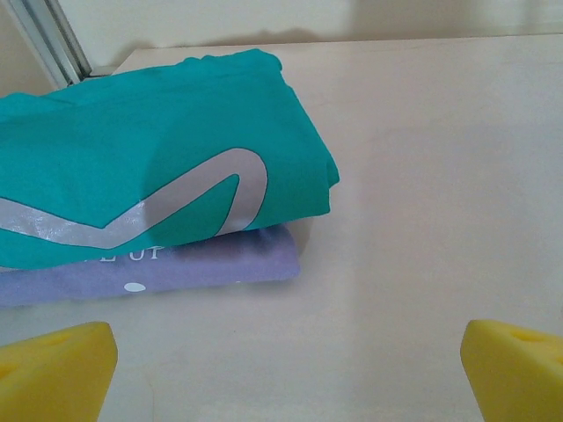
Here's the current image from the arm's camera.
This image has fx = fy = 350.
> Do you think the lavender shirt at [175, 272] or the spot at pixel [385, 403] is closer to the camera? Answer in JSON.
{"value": "spot at pixel [385, 403]"}
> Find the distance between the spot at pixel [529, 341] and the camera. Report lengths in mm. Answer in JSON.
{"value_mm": 76}
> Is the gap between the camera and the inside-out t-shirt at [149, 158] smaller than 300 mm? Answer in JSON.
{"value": true}
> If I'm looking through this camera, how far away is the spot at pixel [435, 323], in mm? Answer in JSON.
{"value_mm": 166}
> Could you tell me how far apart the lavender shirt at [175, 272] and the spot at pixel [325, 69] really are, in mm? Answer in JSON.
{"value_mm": 275}
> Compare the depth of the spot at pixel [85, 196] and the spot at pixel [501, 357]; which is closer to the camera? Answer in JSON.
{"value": "spot at pixel [501, 357]"}
